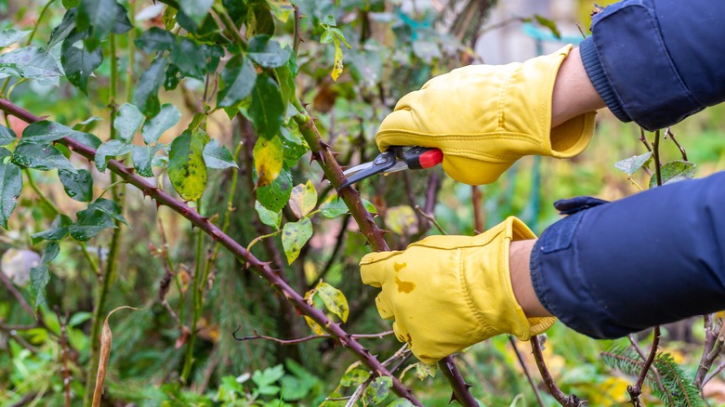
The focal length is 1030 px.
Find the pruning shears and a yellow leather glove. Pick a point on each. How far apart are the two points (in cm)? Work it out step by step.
Pruning shears: pixel (394, 163), depth: about 101.7 cm
Yellow leather glove: pixel (486, 119), depth: about 95.8 cm
Gap in the image plane: about 9.2 cm
Depth gap = 101.7 - 95.8 = 5.9 cm
Distance = sqrt(gap in the image plane^2 + depth gap^2) = sqrt(9.2^2 + 5.9^2) = 10.9 cm
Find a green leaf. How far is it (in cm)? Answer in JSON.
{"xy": [188, 164], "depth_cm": 91.3}
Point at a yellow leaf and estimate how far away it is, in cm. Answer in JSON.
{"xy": [268, 160], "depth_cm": 86.3}
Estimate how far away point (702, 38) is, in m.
0.91
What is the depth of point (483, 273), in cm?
91.5
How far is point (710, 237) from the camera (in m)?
0.85
